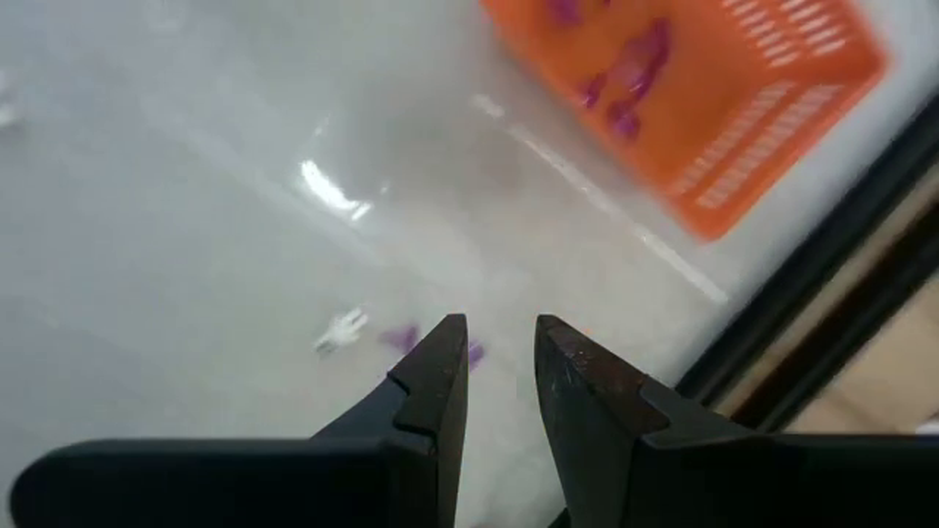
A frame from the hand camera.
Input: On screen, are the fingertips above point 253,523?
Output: Yes.
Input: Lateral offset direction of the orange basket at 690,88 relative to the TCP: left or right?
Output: Right.
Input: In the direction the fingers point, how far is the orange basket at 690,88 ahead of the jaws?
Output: 17.6 centimeters.
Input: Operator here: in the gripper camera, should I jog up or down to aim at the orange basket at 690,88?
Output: Up.
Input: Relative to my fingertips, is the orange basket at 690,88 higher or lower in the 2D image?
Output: Higher.
